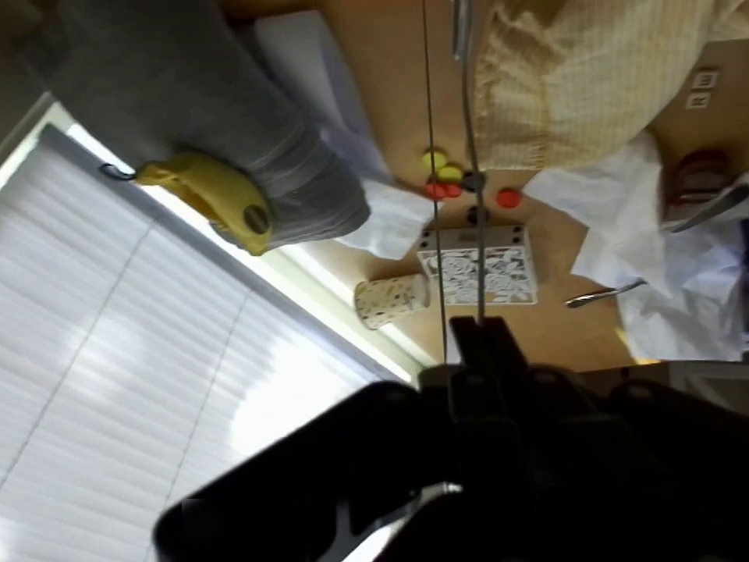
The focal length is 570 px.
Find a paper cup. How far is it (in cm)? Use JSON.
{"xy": [392, 297], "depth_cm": 91.5}
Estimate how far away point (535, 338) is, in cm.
104.8
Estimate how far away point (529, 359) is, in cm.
112.0
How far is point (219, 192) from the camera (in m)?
0.669
